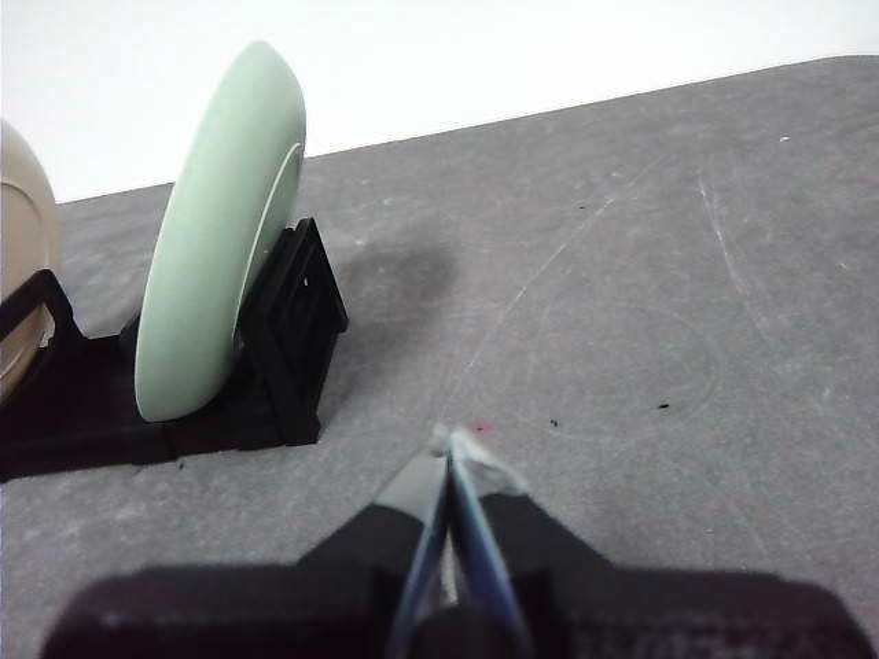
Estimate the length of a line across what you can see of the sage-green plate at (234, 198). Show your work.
True size ≈ 17.6 cm
Edges: (149, 419), (284, 63)
Size in the image = √((284 − 149)² + (419 − 63)²) = 381 px
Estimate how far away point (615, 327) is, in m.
0.358
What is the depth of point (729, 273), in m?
0.380
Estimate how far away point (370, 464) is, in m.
0.305
